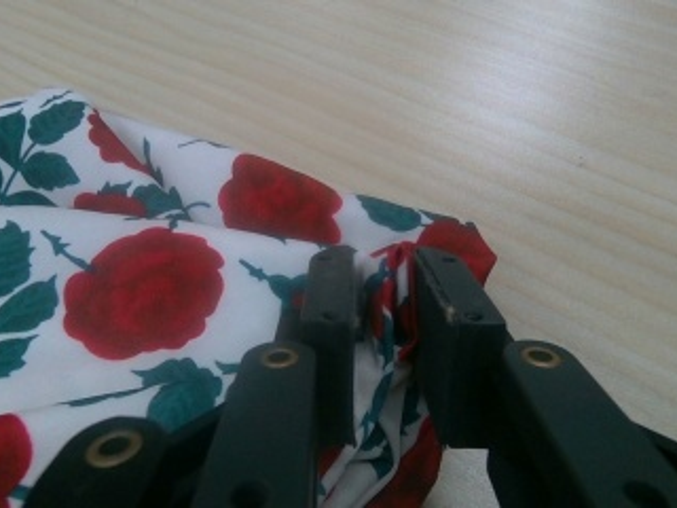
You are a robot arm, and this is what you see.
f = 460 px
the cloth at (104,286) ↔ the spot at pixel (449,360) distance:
0.084 meters
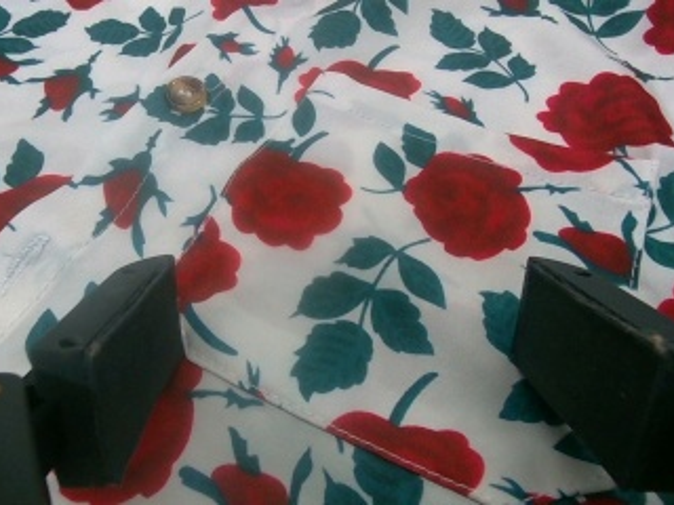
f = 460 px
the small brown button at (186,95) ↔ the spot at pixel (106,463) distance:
0.113 meters
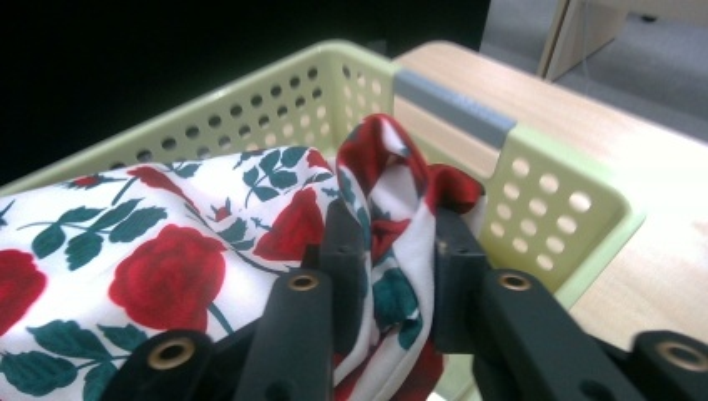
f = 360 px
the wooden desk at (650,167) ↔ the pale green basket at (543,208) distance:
0.147 meters
